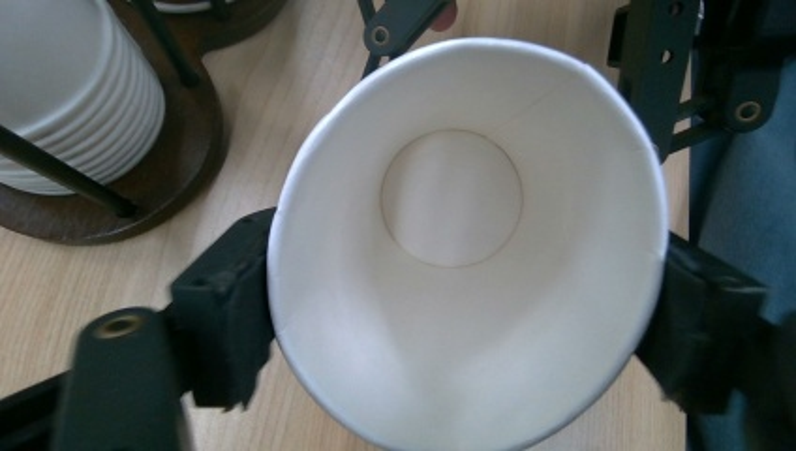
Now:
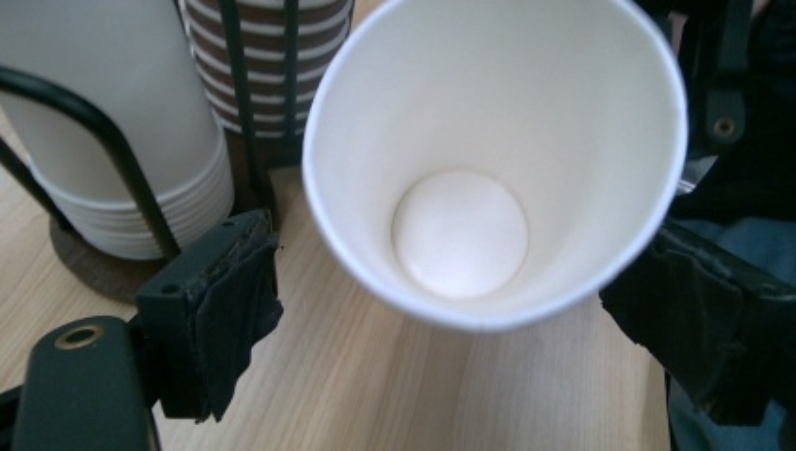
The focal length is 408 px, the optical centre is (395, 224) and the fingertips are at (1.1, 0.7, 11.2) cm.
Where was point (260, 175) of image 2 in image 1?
[191, 69]
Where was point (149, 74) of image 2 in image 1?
out of view
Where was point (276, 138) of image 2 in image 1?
[199, 10]
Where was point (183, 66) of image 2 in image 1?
out of view
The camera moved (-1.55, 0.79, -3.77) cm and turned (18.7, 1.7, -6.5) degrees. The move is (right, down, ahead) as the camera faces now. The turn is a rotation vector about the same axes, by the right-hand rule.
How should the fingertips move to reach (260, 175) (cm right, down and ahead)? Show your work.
Match in image 1: (191, 69)
Lens distortion: small
Corrected for the turn = (191, 69) rotated by (-18.7, -1.7, 6.5) degrees = (202, 187)
Shift in x = 202 - 260 = -58 px
Pixels from centre = 202 - 395 = -193 px
Depth = (focal length * move right - pixels from centre * move ahead) / shift = (408 * (-1.55) - (-193) * (-3.77)) / (-58) = (-632.4 - 727.61) / (-58) = -1360.01 / (-58) = 23.4 cm
Right of the camera = (x - centre x) * depth / focal length = (260 - 395) * 23.4 / 408 = -7.7 cm
Down from the camera = (y - centre y) * depth / focal length = (175 - 224) * 23.4 / 408 = -2.8 cm
From the fingertips = (right, down, depth) - fingertips = (-7.7, -2.8, 23.4) - (1.1, 0.7, 11.2) = (-8.8, -3.5, 12.2) cm
Between the fingers? no
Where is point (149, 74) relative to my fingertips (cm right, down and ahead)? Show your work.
Match in image 1: out of view, so can't triangulate
Estimated depth: about 13.4 cm
Right of the camera = (x - centre x) * depth / focal length = (149 - 395) * 13.4 / 408 = -8.1 cm
Down from the camera = (y - centre y) * depth / focal length = (74 - 224) * 13.4 / 408 = -4.9 cm
From the fingertips = (right, down, depth) - fingertips = (-8.1, -4.9, 13.4) - (1.1, 0.7, 11.2) = (-9.2, -5.6, 2.2) cm
Between the fingers? no
